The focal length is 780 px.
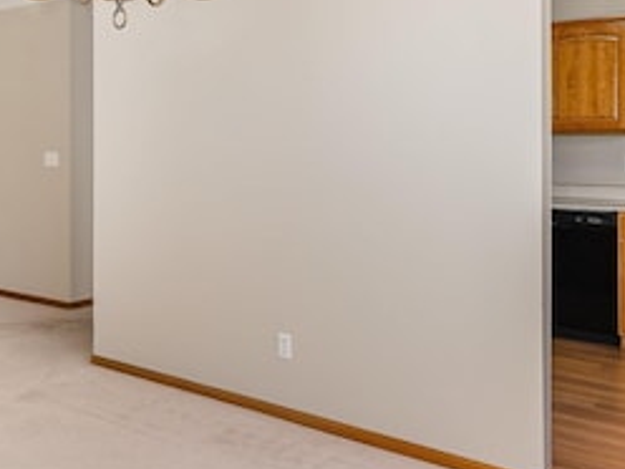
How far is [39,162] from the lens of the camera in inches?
233

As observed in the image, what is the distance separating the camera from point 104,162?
4.35 meters

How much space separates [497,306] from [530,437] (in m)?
0.49

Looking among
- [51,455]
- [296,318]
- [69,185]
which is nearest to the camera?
[51,455]

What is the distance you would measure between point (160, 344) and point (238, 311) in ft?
1.93

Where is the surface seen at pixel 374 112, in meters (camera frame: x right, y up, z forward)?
(0.25, 0.54, 3.49)

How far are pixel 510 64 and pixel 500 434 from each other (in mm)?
1432

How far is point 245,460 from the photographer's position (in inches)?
133

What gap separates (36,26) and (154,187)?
100.0 inches

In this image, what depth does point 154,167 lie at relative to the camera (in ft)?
13.6

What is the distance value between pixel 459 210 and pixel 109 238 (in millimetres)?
2022

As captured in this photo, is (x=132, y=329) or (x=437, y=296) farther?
(x=132, y=329)

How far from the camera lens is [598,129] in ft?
19.5

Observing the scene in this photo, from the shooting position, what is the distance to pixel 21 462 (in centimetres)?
312

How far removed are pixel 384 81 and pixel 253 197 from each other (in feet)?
2.82

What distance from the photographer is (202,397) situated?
4.12 meters

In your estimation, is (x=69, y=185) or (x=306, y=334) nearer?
(x=306, y=334)

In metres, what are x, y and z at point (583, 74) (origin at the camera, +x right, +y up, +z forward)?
(1.82, 1.15, 5.92)

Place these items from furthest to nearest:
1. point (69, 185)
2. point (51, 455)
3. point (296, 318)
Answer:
1. point (69, 185)
2. point (296, 318)
3. point (51, 455)

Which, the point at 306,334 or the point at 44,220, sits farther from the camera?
the point at 44,220

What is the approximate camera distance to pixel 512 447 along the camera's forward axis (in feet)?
11.1

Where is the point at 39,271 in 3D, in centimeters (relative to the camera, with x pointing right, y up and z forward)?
(-220, -32, 604)

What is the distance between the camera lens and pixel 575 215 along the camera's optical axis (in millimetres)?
5613
